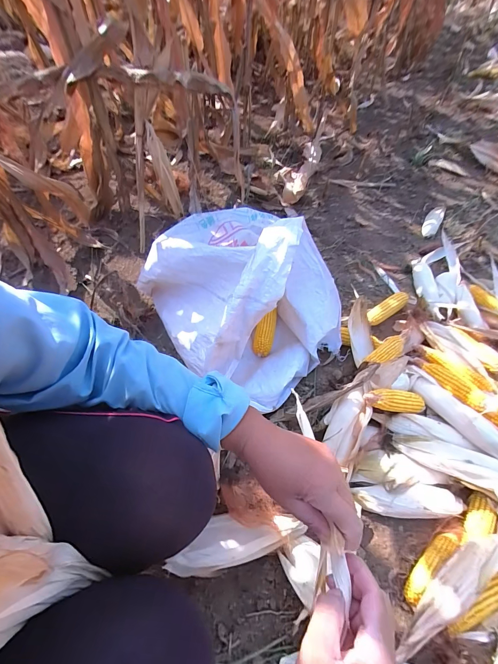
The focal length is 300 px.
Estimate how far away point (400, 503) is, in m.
0.564
